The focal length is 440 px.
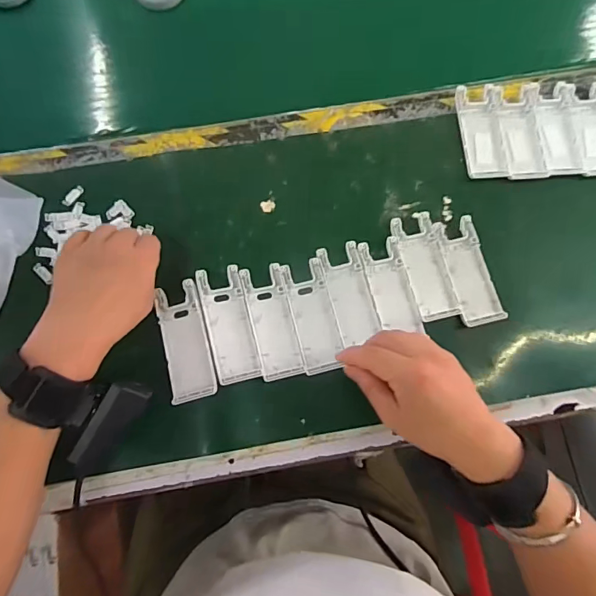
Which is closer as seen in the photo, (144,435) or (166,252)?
(144,435)

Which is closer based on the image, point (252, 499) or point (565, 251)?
point (565, 251)

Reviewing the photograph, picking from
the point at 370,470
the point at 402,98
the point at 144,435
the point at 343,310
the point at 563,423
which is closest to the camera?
the point at 144,435

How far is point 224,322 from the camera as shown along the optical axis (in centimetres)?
39.8

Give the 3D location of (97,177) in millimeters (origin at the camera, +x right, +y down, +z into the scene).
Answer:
(-205, -123, 441)

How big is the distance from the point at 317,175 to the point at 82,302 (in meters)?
0.256

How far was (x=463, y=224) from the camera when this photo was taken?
1.423 feet

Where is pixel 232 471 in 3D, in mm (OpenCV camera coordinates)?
(-57, 152, 381)

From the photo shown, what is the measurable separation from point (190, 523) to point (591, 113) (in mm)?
665

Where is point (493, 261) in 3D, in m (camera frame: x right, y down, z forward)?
(0.192, -0.036, 0.431)

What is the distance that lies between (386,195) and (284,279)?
0.454ft

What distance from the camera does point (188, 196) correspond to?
0.437 meters

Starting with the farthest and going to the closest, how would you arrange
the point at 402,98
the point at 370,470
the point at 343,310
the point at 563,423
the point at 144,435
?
the point at 563,423, the point at 370,470, the point at 402,98, the point at 343,310, the point at 144,435

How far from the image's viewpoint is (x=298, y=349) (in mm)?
403

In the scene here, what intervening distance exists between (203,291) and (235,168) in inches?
5.39

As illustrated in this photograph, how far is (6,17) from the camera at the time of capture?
0.551 metres

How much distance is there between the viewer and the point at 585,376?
39.8cm

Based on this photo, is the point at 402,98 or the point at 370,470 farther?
the point at 370,470

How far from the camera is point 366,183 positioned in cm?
44.6

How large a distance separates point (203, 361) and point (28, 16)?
0.558m

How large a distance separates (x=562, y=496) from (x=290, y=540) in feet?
0.779

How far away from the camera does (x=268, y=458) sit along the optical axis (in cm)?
38.5

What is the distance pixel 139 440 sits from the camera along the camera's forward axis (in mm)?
374
